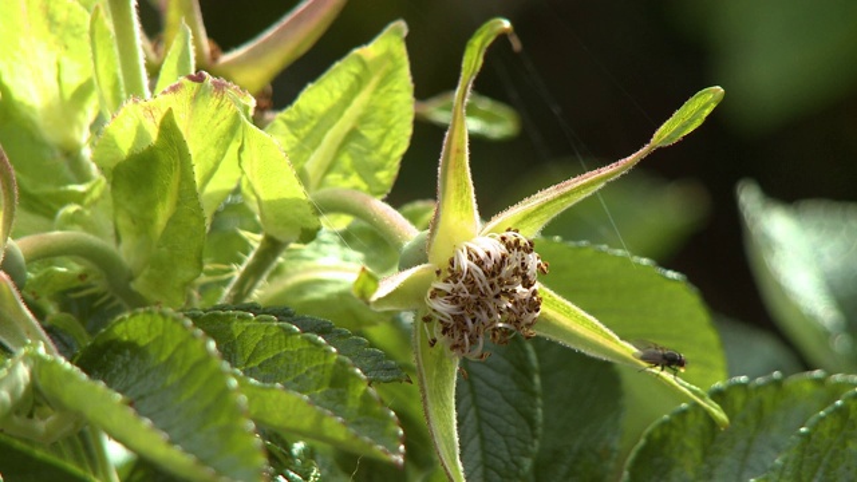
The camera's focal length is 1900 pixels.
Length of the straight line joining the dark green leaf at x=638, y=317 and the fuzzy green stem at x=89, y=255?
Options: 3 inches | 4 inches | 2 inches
3 inches
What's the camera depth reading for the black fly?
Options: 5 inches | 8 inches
8 inches
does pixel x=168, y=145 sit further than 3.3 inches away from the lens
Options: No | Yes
Yes
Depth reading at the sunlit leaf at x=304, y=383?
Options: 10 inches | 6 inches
6 inches
